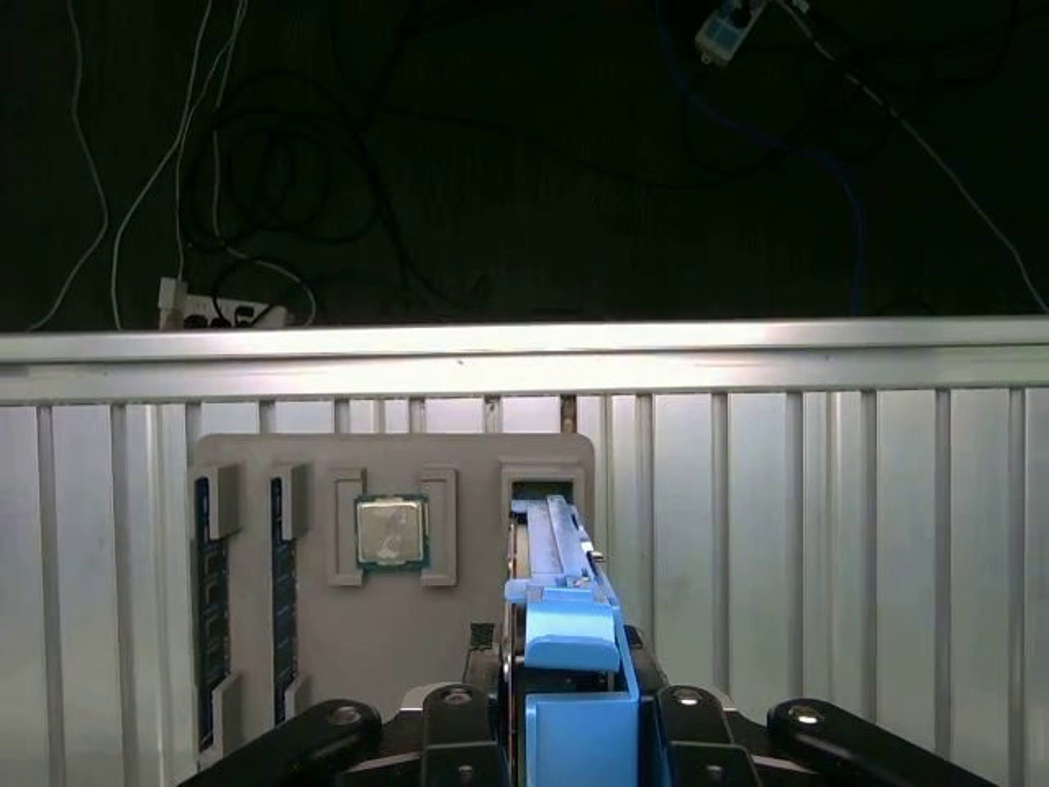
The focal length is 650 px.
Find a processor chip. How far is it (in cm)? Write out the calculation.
Location: (390, 523)
Endpoints: (391, 497), (391, 568)
Span in the image = 568 - 497 = 71 px
True span ≈ 3.5 cm
Depth = focal length · true span / span in the image = 650 · 3.5 / 71 = 32.0 cm
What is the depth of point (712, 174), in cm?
115.5
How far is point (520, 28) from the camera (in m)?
1.142
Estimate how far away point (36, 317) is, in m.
1.169
